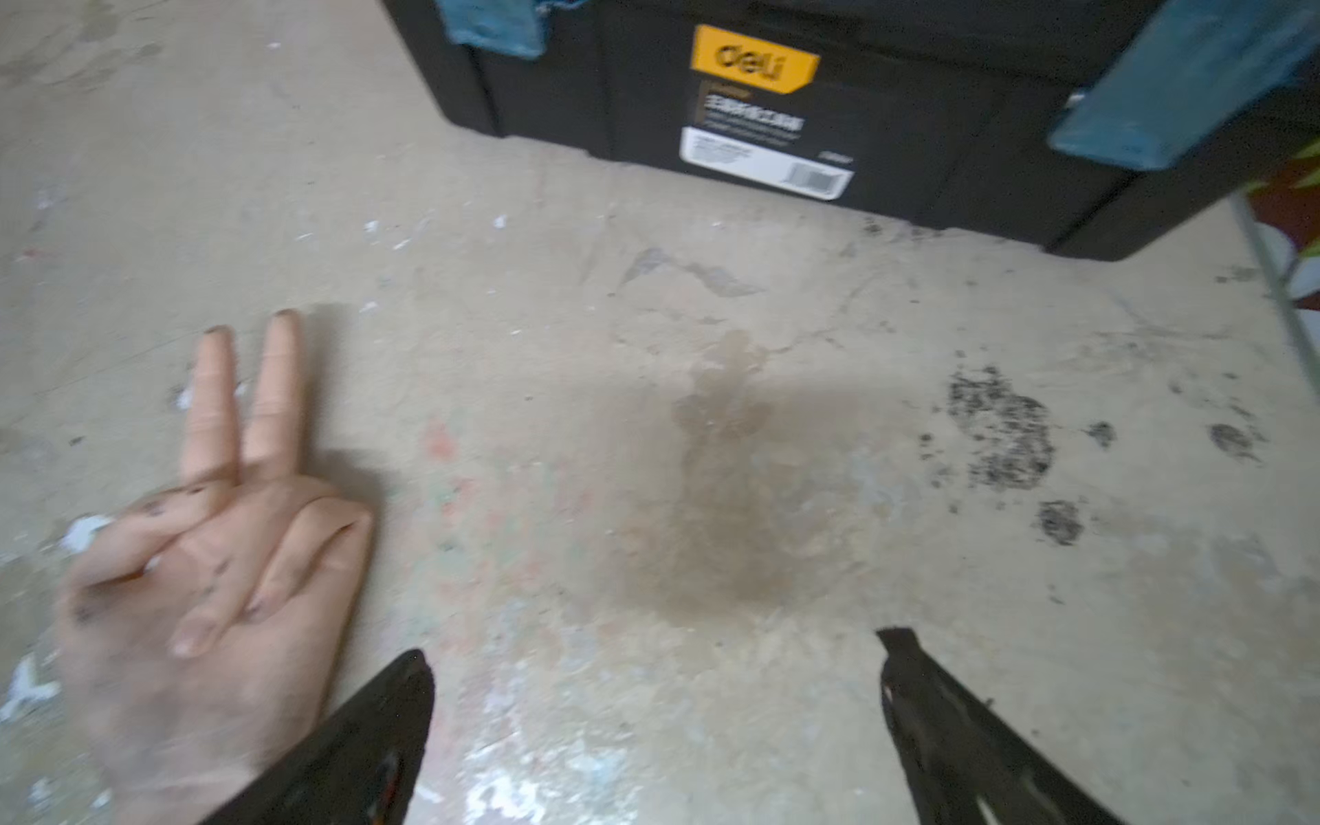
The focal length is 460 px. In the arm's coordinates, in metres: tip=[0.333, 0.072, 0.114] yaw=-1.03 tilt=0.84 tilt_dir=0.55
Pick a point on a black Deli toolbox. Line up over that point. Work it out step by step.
Black Deli toolbox: at (891, 107)
Where the gripper would land: (662, 640)
Error right in the image ≈ 0.097 m
Error up in the image ≈ 0.198 m
Image right, in the arm's axes = (cos(yaw), sin(yaw)) = (cos(-1.03), sin(-1.03)) = (0.515, -0.857)
Image up, in the arm's axes = (-sin(yaw), cos(yaw)) = (0.857, 0.515)
Move = error right * image right + error up * image up = 0.097 * (0.515, -0.857) + 0.198 * (0.857, 0.515) = (0.220, 0.019) m
New position = tip + move = (0.333, 0.072) + (0.220, 0.019) = (0.553, 0.091) m
Length of the move = sqrt(0.220^2 + 0.019^2) = 0.221 m
Lined up before moving (within 0.02 m)? 0.221 >= 0.02, so no
